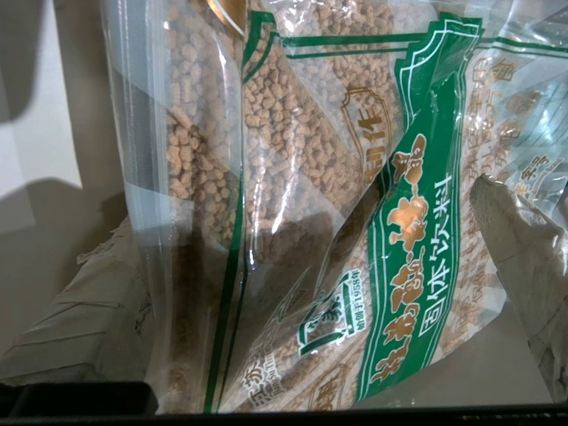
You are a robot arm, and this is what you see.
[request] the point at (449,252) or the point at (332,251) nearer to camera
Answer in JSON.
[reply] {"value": "point at (332,251)"}
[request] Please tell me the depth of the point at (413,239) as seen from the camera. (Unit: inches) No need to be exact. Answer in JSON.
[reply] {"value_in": 6}
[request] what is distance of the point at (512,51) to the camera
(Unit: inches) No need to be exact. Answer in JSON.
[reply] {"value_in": 5}
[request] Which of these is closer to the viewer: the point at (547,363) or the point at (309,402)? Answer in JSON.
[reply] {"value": "point at (547,363)"}
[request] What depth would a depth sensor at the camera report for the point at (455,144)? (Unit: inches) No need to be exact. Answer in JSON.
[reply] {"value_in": 5}
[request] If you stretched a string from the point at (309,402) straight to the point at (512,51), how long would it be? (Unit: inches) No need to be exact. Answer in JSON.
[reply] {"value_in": 6}
